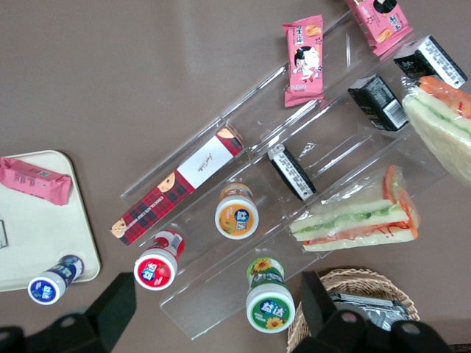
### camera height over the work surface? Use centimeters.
50.4

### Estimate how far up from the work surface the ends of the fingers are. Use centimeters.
36.6

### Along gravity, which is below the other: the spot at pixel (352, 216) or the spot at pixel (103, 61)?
spot at pixel (103, 61)

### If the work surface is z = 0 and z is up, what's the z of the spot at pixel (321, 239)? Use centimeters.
18.5

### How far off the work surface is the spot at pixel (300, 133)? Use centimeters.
0.0

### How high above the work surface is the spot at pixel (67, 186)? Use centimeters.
1.9

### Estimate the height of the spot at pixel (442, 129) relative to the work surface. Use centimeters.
19.8

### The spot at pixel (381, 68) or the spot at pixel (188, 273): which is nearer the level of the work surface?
spot at pixel (188, 273)

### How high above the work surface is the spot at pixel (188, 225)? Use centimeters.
2.6

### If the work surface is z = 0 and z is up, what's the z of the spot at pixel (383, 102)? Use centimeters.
14.4

